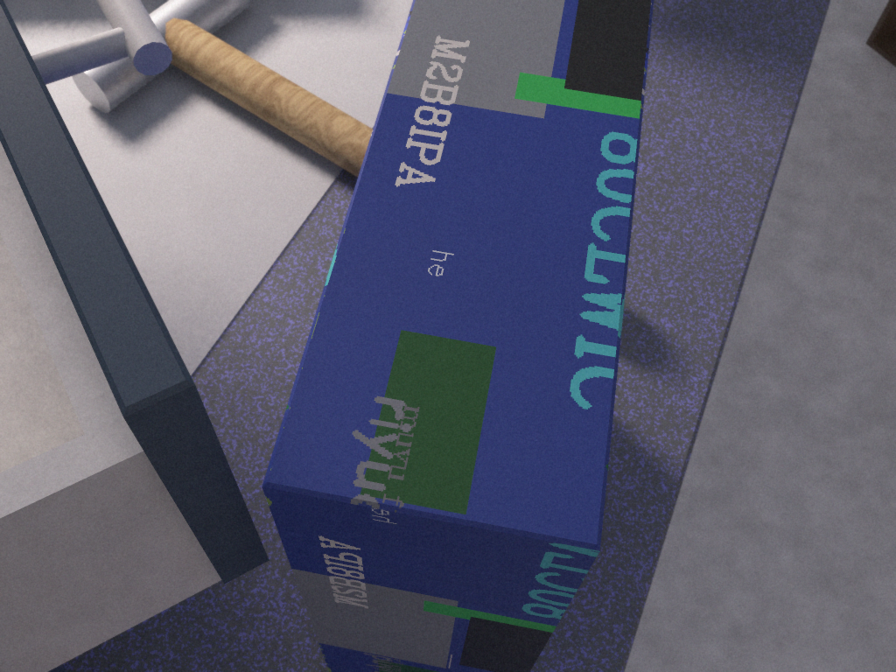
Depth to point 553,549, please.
0.161 m.

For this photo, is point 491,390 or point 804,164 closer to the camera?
Point 491,390.

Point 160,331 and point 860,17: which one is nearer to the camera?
Point 160,331.

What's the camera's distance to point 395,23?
0.527 m.

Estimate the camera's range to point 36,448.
0.237 m.

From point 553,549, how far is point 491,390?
0.031 m.

